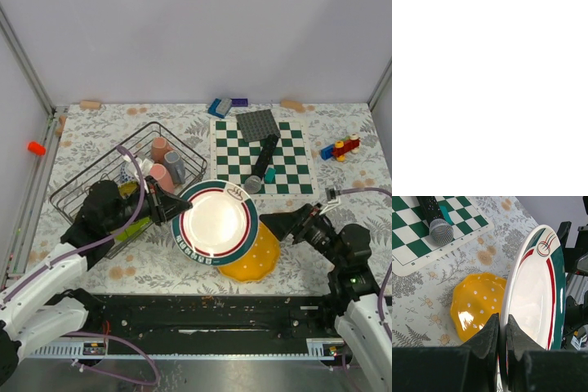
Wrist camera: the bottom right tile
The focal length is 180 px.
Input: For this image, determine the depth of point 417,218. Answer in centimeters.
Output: 41.2 cm.
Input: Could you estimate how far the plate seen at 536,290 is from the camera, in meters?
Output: 0.207 m.
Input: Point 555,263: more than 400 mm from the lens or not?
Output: No.
